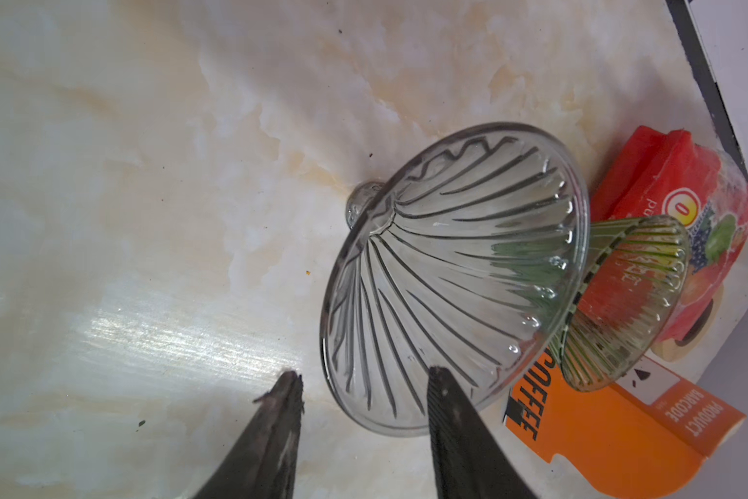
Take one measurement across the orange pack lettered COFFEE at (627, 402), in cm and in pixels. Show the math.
True size ≈ 9.5 cm
Endpoints: (585, 477), (652, 361)
Apparent size = sqrt((652 - 585)^2 + (477 - 361)^2) = 134 px
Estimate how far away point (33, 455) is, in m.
0.15
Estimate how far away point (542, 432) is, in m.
0.27
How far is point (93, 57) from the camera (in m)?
0.12
